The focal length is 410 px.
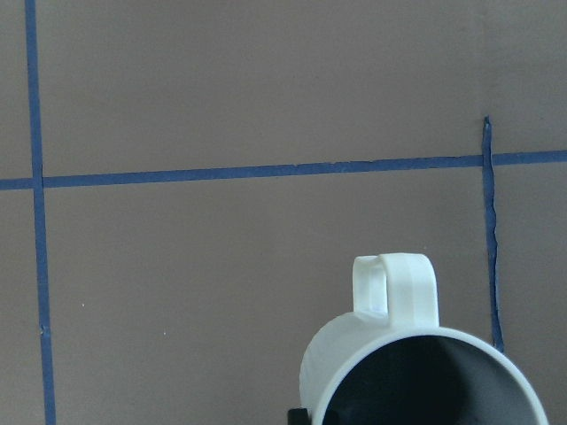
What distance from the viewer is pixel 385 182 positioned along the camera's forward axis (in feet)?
1.192

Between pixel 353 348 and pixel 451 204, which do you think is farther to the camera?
pixel 451 204

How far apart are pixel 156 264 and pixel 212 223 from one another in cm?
6.3

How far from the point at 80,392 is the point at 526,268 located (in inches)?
16.29

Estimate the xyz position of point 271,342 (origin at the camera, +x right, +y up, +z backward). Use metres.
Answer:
(-0.011, -0.114, -0.368)

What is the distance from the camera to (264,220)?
1.207 ft

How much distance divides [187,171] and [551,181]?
1.049ft

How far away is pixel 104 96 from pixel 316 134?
0.638 ft

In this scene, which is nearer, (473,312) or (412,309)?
(412,309)

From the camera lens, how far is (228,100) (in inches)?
14.51

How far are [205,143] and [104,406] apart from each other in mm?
255

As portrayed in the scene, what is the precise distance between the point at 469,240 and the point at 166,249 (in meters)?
0.269

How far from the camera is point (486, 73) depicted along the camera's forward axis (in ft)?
1.179

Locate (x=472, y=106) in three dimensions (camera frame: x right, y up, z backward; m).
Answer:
(0.165, 0.095, -0.360)

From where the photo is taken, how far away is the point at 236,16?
0.368 metres

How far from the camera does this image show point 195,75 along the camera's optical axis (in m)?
0.369

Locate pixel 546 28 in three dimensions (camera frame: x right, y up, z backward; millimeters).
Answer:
(229, 162, -357)

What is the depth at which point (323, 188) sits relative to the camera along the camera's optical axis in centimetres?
36.6

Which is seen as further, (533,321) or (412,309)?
(533,321)

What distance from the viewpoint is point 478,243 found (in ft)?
1.182

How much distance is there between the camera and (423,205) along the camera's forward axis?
362mm
